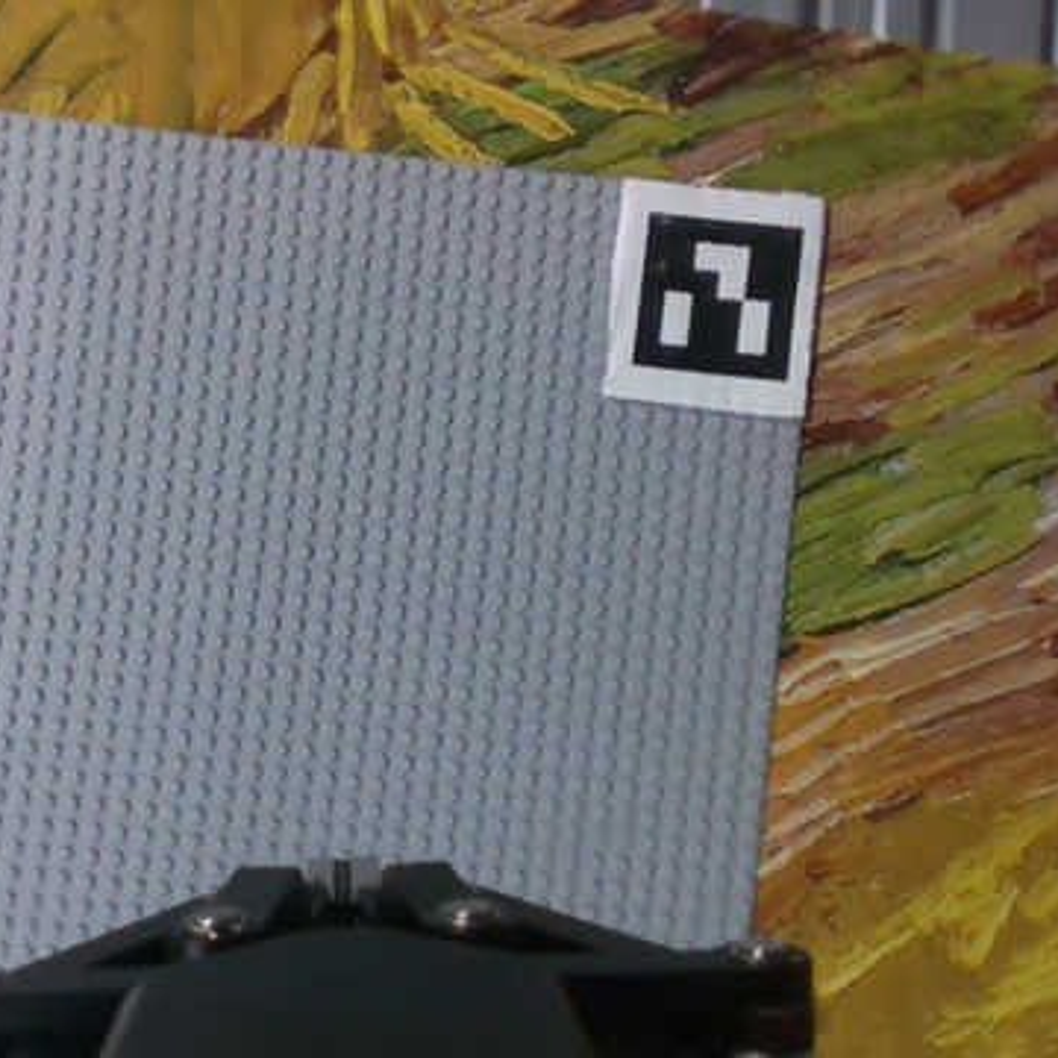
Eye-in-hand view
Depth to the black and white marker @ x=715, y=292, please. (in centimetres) 42.5 cm.
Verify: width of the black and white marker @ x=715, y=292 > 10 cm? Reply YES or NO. NO
